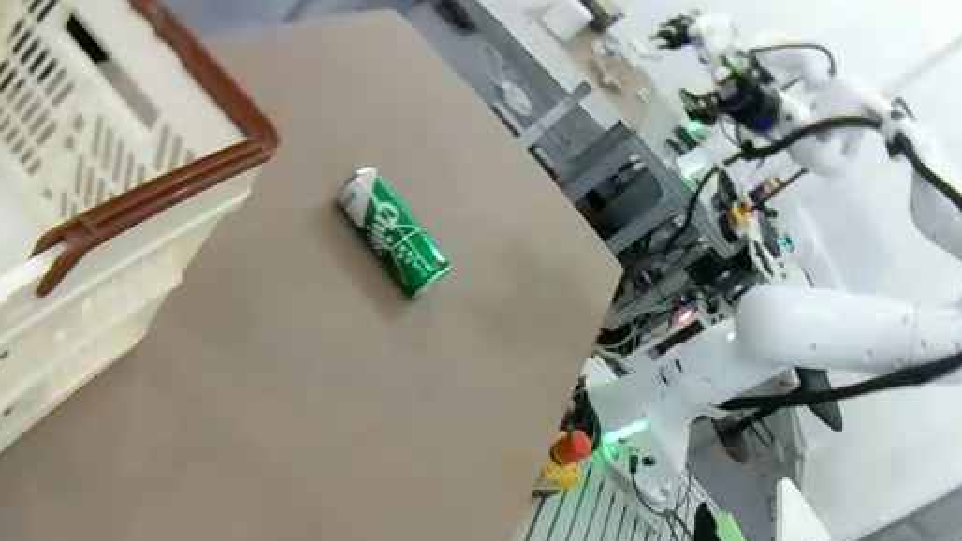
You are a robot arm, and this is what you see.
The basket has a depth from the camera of 25.5 cm.
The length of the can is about 13.1 cm.
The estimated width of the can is 5.4 cm.
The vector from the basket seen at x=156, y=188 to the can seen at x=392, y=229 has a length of 40.2 cm.
